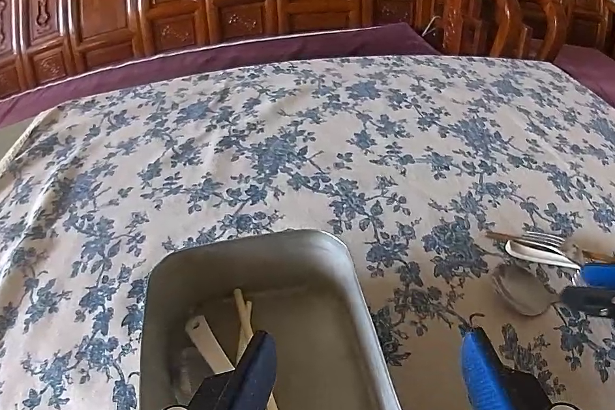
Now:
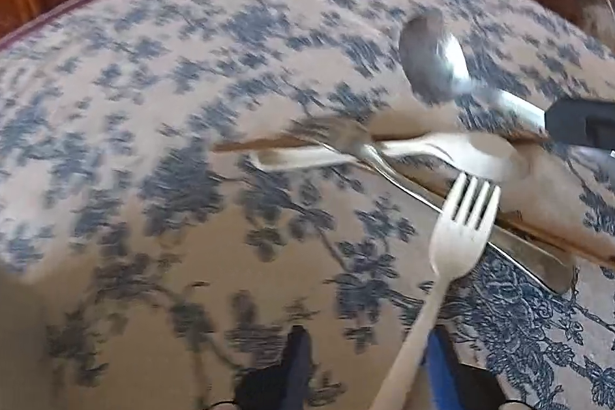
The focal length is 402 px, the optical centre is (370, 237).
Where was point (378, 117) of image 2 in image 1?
[576, 233]
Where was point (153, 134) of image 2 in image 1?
[424, 204]
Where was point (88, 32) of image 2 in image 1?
[319, 89]
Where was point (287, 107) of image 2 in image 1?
[519, 212]
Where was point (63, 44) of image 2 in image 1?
[295, 91]
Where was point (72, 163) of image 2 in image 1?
[352, 204]
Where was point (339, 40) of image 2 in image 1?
[542, 166]
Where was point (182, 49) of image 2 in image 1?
[425, 139]
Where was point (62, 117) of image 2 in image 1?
[326, 161]
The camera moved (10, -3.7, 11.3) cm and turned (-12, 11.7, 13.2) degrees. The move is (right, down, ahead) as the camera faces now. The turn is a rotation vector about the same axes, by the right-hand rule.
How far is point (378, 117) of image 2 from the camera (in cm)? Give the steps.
Match in image 1: (576, 233)
Lens distortion: too large to triangulate
Estimated depth ≈ 24.0 cm
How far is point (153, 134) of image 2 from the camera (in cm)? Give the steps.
Match in image 1: (424, 204)
Lens distortion: too large to triangulate
Estimated depth ≈ 22.5 cm
